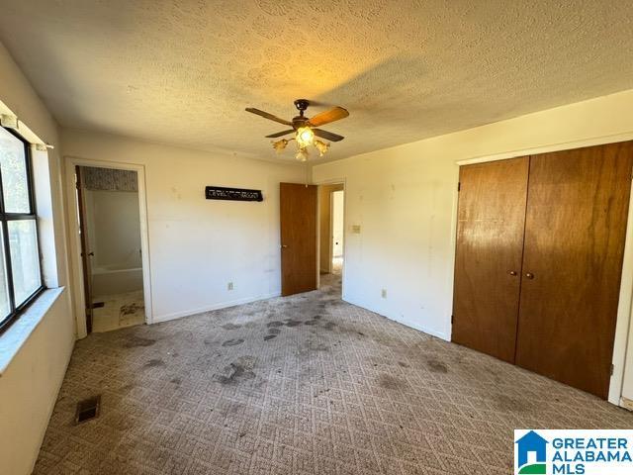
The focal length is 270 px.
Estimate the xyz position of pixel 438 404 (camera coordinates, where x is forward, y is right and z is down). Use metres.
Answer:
(2.01, 0.92, 1.26)

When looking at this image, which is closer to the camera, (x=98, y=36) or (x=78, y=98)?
(x=98, y=36)

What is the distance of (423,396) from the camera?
2.09 m

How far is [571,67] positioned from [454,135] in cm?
126

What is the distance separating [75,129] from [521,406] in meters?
4.87

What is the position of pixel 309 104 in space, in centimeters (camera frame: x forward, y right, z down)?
(213, -6, -107)

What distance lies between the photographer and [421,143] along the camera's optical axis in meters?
3.18

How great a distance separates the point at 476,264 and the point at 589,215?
95 centimetres

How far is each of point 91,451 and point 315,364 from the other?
1.63m

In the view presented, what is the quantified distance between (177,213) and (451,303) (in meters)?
3.59

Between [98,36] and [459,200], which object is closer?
[98,36]

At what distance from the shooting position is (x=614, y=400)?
2.02 metres

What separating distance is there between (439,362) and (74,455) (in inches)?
110

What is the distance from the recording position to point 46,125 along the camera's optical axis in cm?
226

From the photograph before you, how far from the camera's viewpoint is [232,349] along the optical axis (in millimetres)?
2785

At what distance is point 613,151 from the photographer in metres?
1.98

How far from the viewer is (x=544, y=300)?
7.70 ft

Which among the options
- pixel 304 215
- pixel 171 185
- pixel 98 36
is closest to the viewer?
pixel 98 36

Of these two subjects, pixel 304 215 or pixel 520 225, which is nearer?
pixel 520 225

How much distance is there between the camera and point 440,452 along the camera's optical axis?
5.25 ft

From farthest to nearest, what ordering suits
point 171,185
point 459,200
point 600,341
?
point 171,185, point 459,200, point 600,341

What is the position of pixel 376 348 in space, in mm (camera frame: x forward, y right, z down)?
(2832, 638, 1186)

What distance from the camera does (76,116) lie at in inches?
97.3
